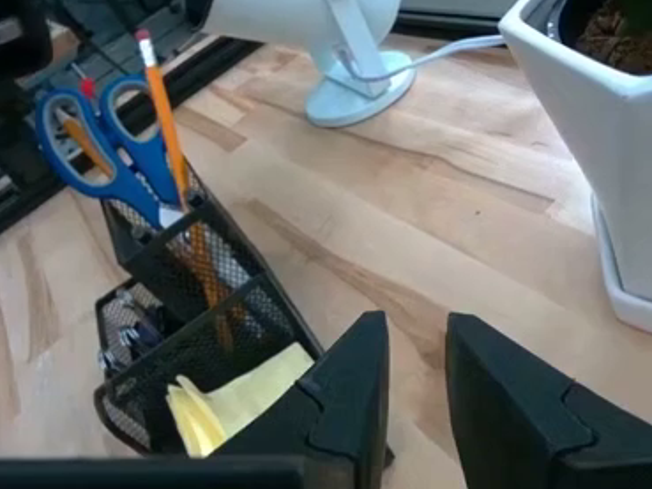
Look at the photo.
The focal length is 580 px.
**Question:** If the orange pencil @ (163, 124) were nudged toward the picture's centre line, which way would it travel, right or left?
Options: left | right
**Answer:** right

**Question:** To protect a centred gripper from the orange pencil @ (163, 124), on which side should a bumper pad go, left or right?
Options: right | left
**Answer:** left

